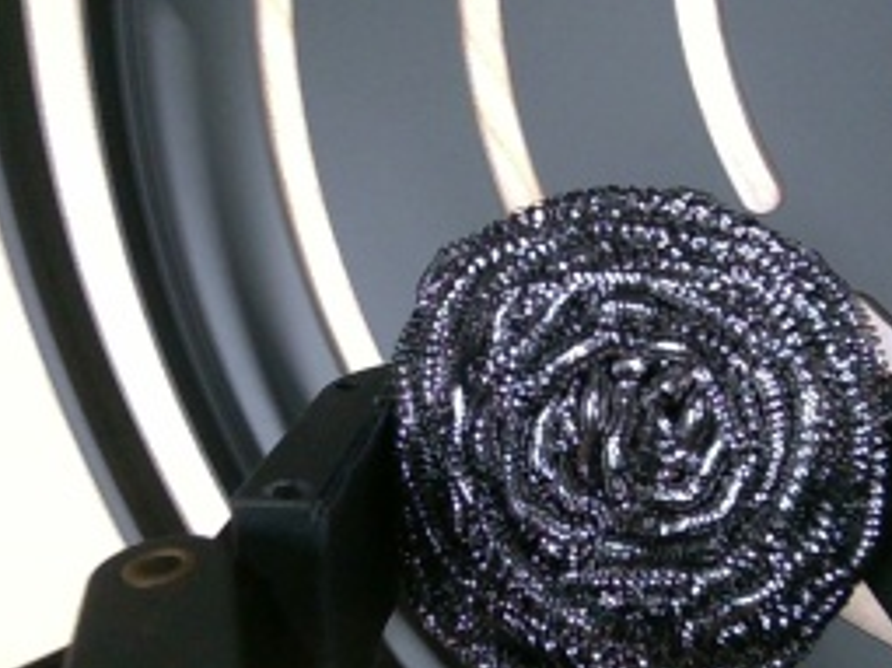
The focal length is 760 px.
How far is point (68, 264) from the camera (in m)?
0.151
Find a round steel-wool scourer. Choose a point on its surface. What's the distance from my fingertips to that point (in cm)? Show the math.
Where the fingertips would meet: pixel (611, 418), depth ≈ 11.2 cm
Round steel-wool scourer: pixel (641, 379), depth ≈ 6.7 cm
Ahead = object depth - fingertip depth = 6.7 - 11.2 = -4.5 cm
Right of the fingertips ≈ -0.1 cm
Down from the fingertips ≈ -0.7 cm
Total distance = √(ahead² + right² + down²) = √((-4.5)² + (-0.1)² + (-0.7)²) = 4.6 cm
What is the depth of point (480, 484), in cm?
7.0
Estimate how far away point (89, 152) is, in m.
0.150
